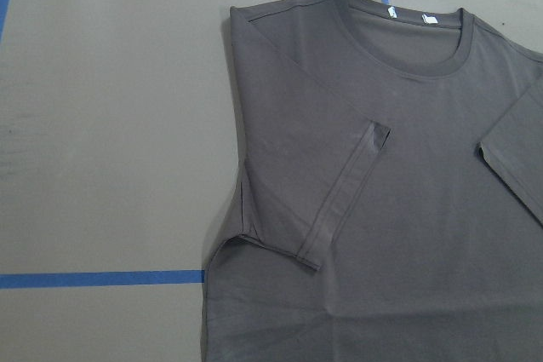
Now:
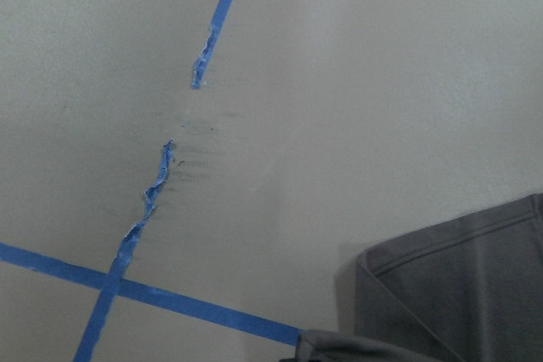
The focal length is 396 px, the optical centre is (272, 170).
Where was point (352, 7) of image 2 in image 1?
[123, 6]
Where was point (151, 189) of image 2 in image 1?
out of view
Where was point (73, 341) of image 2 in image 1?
out of view
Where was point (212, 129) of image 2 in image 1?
[10, 131]
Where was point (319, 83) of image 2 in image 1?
[104, 75]
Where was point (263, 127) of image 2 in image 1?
[59, 121]
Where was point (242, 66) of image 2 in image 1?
[29, 71]
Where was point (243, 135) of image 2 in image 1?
[42, 131]
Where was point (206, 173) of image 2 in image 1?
[13, 170]
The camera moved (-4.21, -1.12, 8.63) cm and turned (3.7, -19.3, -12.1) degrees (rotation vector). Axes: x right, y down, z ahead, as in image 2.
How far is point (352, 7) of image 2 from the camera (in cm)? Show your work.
Same point in image 1: (123, 6)
Lens distortion: small
With the camera's turn undone = (123, 6) rotated by (-3.7, 19.3, 12.1) degrees = (295, 31)
Shift in x = 295 - 352 = -57 px
Pixels from centre = 295 - 272 = 23 px
Depth = (focal length * move right - pixels from centre * move ahead) / shift = (396 * (-4.21) - 23 * 8.63) / (-57) = (-1667.16 - 198.49) / (-57) = -1865.65 / (-57) = 32.7 cm
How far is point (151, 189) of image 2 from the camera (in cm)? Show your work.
Same point in image 1: out of view, so can't triangulate
Estimated depth: about 26.4 cm
